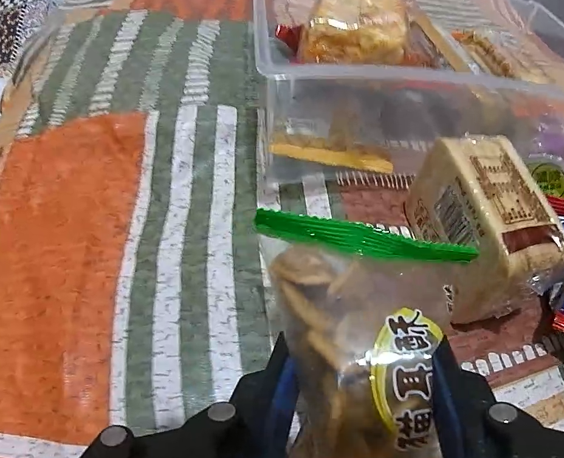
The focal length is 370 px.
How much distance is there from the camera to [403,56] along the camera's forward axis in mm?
152

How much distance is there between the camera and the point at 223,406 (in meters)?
0.080

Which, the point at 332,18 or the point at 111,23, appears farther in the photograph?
the point at 111,23

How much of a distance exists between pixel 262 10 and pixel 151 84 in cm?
10.2

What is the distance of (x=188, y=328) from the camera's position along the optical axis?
146mm

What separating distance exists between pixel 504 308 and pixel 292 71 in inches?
5.17

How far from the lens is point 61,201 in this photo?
0.187m

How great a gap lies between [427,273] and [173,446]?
8.5cm

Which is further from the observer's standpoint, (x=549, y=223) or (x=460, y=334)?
(x=460, y=334)

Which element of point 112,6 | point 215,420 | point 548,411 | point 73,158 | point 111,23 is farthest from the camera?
point 112,6

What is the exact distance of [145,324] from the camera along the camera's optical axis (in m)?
0.146

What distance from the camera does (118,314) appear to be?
0.149m

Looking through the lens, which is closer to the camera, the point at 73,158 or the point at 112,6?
the point at 73,158

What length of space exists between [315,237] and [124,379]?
0.095m

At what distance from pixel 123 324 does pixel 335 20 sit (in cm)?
15.9

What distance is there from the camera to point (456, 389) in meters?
0.078

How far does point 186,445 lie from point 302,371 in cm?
3.8

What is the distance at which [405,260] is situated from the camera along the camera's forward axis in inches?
4.25

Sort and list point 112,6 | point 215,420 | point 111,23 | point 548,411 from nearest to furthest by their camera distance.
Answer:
point 215,420
point 548,411
point 111,23
point 112,6

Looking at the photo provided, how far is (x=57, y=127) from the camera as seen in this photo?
8.20 inches

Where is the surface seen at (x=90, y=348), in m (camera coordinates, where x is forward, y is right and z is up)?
(0.139, -0.084, -0.048)

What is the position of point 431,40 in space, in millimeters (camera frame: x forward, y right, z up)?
(222, 97, 134)

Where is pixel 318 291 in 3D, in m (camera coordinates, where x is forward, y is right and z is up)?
(0.100, 0.010, -0.017)
